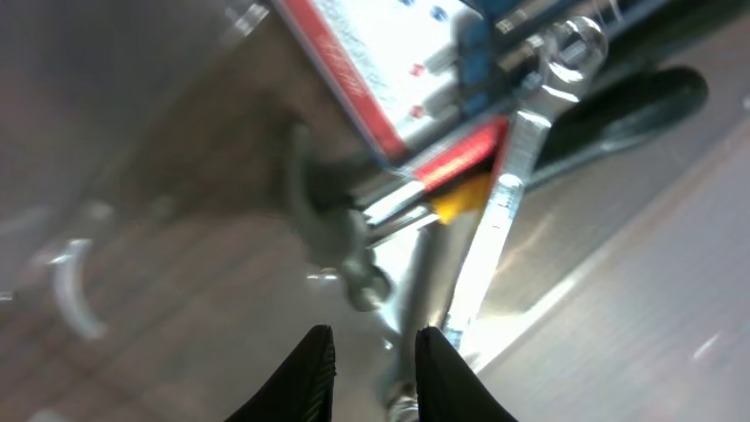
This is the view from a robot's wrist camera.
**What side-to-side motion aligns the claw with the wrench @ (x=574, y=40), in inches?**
2.1 to the right

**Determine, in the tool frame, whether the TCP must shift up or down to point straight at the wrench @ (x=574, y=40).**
up

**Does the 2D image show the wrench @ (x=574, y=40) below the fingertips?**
no

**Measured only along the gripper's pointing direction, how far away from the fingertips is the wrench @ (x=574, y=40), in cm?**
4.1

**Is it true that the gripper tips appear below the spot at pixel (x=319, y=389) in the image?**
no

